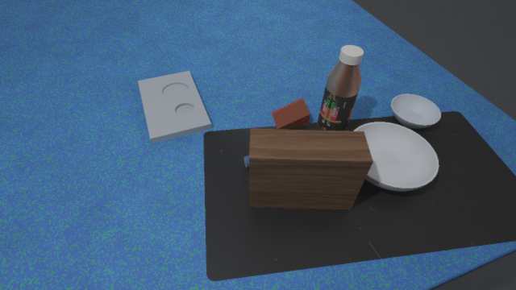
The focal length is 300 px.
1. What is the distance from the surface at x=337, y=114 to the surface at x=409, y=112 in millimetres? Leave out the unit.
177
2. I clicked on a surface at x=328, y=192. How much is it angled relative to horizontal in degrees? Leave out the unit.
90
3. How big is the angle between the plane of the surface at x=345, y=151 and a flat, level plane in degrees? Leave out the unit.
0
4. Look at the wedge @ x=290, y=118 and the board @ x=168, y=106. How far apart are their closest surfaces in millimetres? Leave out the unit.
109
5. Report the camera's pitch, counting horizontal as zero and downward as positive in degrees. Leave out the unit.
48
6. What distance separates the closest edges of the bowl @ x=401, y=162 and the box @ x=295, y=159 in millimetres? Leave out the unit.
9
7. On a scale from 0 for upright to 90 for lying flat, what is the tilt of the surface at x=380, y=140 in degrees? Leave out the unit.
50
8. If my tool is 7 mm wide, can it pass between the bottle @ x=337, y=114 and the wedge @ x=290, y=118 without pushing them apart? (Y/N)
Y
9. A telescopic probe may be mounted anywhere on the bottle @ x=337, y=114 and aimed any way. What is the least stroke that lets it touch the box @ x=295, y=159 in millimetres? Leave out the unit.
85
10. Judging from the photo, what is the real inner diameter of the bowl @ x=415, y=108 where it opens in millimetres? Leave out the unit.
78
